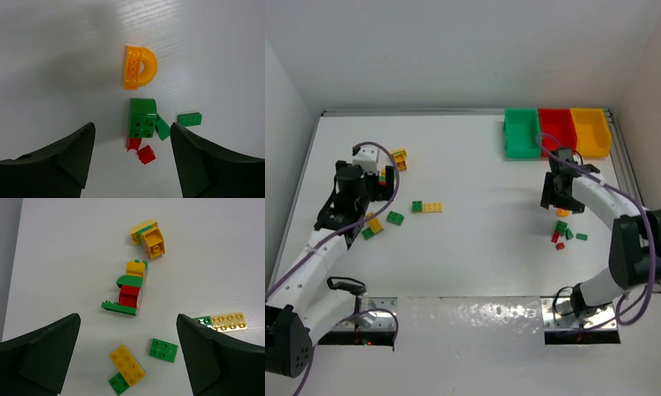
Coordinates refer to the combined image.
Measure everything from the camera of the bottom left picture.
Query: is the loose green brick at (163, 349) thinner than 3 in across
Write 1 for yes and 0 for no.
Result: 1
Query: Tell me how far into the scene the loose green brick at (163, 349) sits, measured from the camera. In inches, please. A rough figure will do.
Result: Roughly 11 in
Query: From where this photo was taken, how far away is the pale yellow plate at (229, 321) (inches)? A rough figure will do.
Result: Roughly 11 in
Query: Find the distance between the yellow brick at (127, 365) and the camera. In inches, please. A rough figure will do.
Result: Roughly 11 in
